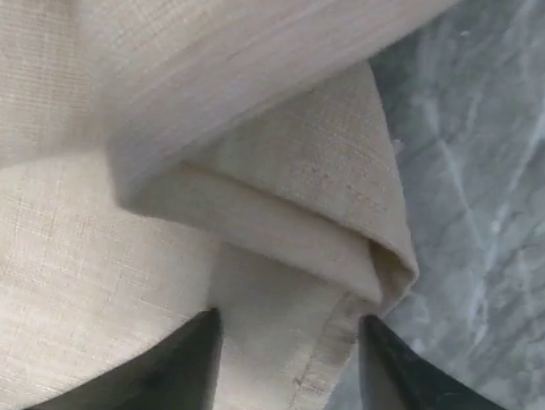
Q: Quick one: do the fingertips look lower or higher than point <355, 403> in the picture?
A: higher
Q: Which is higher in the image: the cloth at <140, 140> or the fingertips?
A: the cloth at <140, 140>
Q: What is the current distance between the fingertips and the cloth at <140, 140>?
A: 7.6 cm
